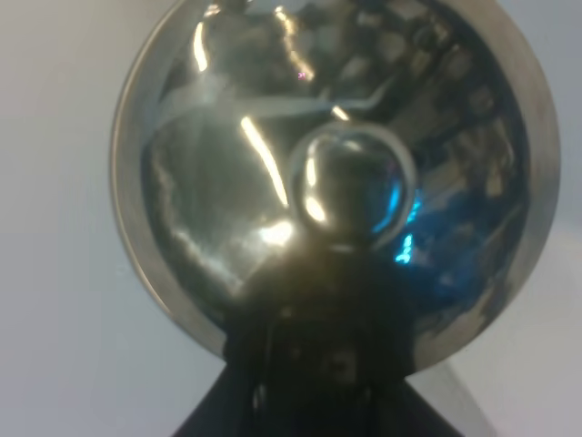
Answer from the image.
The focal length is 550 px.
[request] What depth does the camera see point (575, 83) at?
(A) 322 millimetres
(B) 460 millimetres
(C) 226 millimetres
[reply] C
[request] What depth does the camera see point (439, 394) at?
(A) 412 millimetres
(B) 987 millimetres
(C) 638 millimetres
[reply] A
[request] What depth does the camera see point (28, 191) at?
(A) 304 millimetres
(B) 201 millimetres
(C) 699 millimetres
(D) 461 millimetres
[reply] A
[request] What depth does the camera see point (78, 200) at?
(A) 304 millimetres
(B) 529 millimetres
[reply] A
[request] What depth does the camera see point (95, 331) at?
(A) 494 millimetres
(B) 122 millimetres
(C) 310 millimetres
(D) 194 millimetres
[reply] C
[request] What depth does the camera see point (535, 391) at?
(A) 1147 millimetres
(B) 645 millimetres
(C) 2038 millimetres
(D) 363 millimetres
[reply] D
